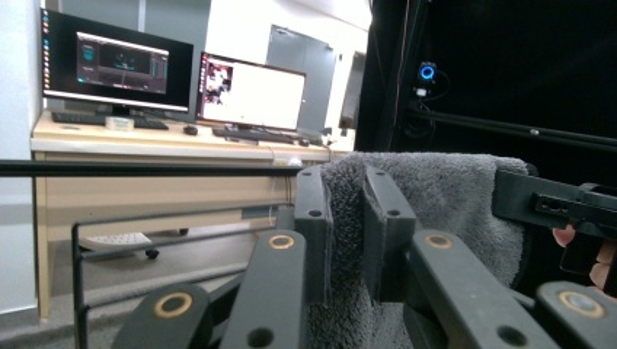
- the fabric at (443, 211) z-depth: 6.0 in
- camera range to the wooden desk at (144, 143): 48.0 in
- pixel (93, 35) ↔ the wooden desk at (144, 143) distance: 23.2 in
